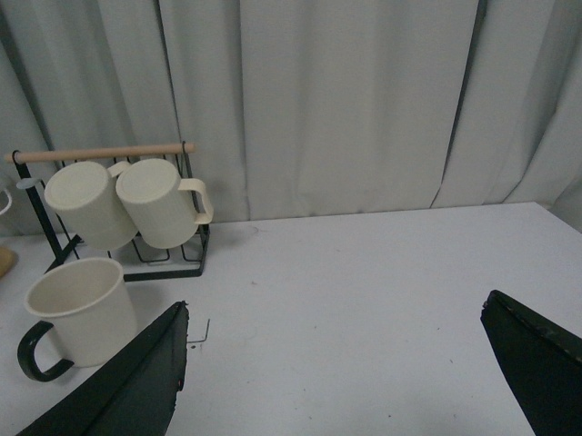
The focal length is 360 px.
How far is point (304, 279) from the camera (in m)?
0.52
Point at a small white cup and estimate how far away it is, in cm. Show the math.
Position in the image: (156, 199)
Opposite edges: (143, 160), (189, 237)
Size in pixels = sqrt((189 - 143)^2 + (237 - 160)^2) = 90 px
True size: about 11.7 cm
Distance = focal length * true size / size in pixels = 360 * 11.7 / 90 = 46.8 cm
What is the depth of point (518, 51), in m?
0.51
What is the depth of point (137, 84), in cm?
49.1
